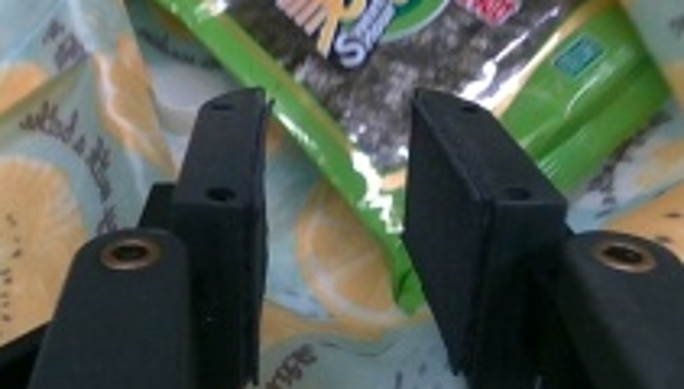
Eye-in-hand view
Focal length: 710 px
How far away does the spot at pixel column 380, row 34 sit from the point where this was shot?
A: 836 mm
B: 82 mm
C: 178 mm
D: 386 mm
C
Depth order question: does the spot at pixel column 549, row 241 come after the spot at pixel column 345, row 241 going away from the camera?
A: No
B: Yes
A
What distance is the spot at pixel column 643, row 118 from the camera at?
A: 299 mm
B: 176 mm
B
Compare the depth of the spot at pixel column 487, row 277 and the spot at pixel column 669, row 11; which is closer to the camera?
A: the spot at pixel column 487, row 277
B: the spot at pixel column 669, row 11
A
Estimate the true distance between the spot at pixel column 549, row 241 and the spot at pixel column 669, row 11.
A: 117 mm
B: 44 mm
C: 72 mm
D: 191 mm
A
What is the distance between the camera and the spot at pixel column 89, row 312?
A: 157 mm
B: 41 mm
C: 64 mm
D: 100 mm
C
